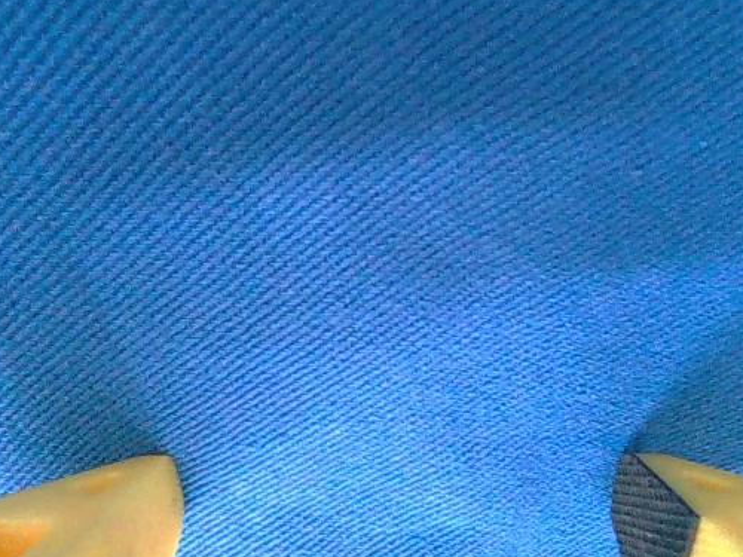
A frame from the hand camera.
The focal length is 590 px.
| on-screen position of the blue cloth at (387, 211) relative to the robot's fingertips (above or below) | above |
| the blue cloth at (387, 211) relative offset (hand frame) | left 0 centimeters, then up 5 centimeters, then forward 0 centimeters |
